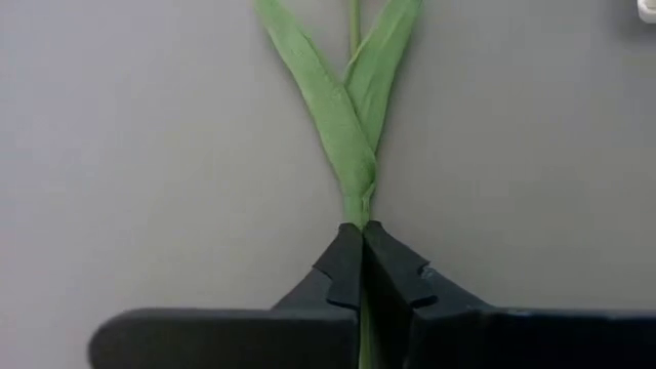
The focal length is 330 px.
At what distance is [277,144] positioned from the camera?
0.11 meters

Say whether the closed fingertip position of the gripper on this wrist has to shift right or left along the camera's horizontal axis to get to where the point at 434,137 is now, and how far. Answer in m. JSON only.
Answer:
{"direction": "right", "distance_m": 0.024}

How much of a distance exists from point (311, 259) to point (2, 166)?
0.351 feet

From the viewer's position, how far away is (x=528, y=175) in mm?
104

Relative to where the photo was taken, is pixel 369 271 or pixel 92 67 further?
pixel 92 67

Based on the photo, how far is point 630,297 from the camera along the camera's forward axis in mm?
93

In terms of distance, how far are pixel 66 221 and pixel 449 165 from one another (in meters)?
0.12

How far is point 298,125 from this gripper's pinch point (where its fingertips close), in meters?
0.04

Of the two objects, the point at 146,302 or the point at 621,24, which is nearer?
the point at 146,302

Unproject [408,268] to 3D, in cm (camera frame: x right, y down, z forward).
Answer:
(1.7, 1.8, 7.4)

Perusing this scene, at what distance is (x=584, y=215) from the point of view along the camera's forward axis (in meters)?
0.10

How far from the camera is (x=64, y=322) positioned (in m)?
0.09

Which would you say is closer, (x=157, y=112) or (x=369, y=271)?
(x=369, y=271)

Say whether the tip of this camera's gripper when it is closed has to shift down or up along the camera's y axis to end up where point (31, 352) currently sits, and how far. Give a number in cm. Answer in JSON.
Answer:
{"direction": "down", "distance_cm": 2.7}

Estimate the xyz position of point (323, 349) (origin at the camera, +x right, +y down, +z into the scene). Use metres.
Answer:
(-0.001, 0.017, 0.035)

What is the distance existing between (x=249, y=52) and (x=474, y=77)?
7.9 centimetres

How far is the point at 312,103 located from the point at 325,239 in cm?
4.4

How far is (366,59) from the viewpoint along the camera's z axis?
11.1 cm

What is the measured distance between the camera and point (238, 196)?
0.341ft

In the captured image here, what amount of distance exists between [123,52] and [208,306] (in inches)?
3.79

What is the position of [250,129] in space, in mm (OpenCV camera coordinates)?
(-27, -19, 110)

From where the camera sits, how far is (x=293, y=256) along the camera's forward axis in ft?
0.32

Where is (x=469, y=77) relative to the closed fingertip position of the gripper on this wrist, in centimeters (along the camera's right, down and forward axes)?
(3.8, -5.7, 0.4)

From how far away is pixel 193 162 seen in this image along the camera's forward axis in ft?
0.35

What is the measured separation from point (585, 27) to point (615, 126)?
4.0 centimetres
